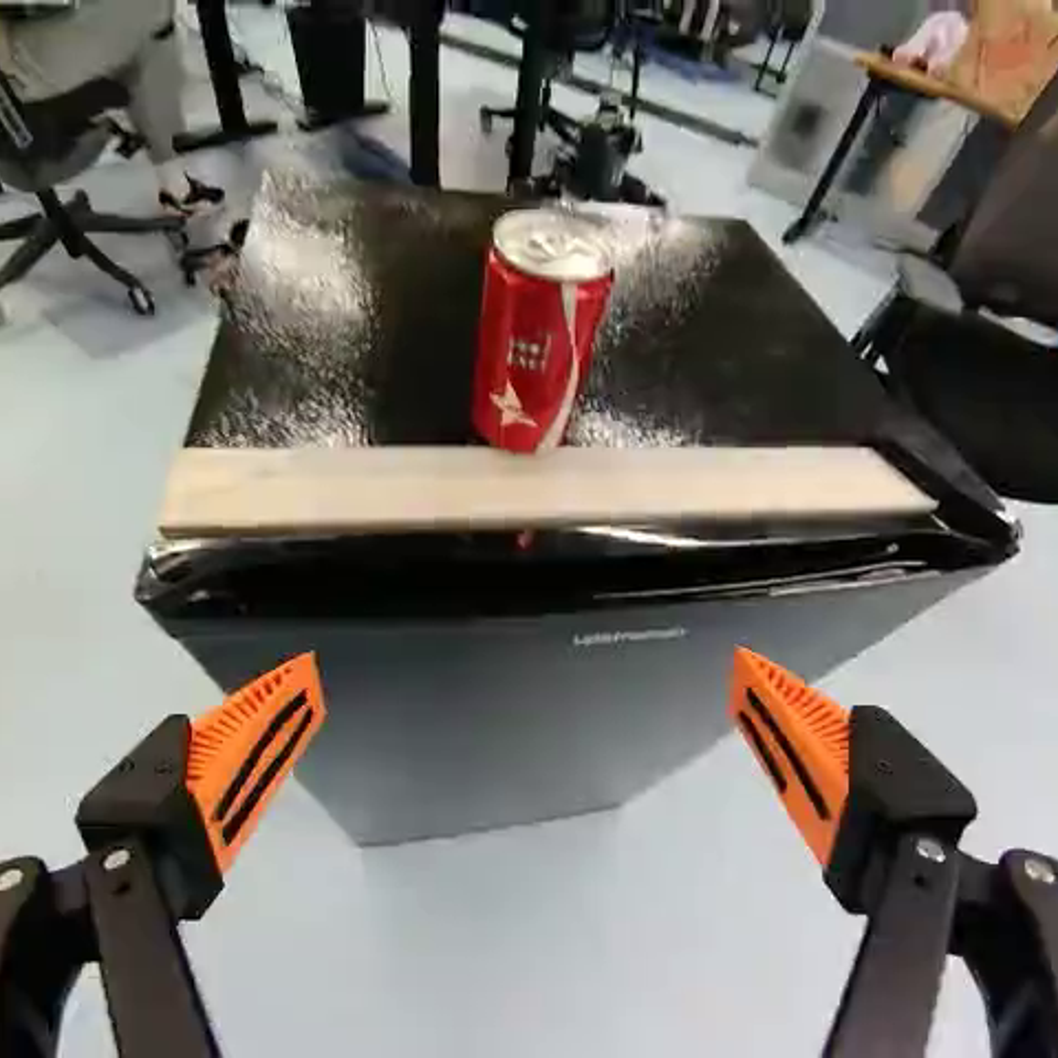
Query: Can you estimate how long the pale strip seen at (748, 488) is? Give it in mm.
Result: 420
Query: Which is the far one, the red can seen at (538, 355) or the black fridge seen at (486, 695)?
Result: black fridge
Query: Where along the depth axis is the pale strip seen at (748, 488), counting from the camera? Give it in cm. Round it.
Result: 31
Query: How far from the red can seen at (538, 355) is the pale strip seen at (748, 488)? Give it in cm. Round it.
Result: 15
